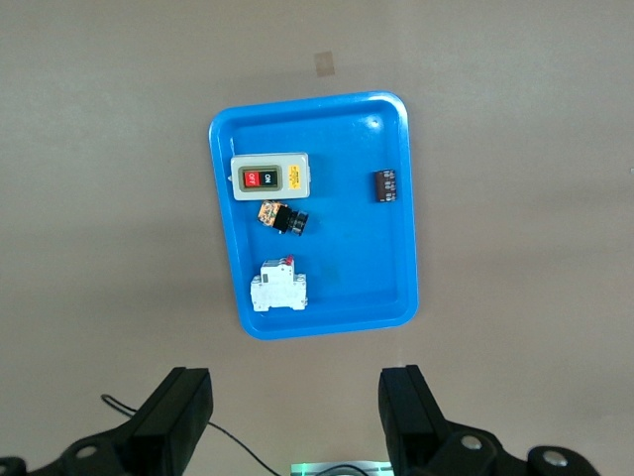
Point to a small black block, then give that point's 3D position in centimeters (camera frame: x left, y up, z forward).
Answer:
(385,185), at (-8.9, 7.7, 52.2)

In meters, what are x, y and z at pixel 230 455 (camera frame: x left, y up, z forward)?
(0.156, -0.370, 0.661)

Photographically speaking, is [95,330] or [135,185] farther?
[95,330]

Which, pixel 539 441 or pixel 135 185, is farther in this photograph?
pixel 539 441

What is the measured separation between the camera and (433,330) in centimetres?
60.6

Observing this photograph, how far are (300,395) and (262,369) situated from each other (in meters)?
0.078

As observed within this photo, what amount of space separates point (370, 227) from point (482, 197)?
0.168 m

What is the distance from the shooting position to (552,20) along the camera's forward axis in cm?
49.8

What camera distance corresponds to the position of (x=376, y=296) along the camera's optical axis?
1.940 feet

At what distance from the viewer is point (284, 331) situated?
1.869 feet

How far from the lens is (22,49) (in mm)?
503

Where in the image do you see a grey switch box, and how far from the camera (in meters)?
(272,178), 0.493 meters

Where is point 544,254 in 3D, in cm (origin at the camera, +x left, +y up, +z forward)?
(-33.9, -1.8, 57.7)

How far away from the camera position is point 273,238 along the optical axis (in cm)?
56.7

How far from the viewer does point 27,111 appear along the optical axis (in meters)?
0.521

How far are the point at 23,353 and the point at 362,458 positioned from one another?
23.08 inches

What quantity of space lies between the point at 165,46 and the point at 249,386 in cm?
51.8

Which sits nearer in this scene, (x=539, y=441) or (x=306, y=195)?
(x=306, y=195)

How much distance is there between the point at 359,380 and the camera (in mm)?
627

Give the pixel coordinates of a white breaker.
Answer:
(279,292)
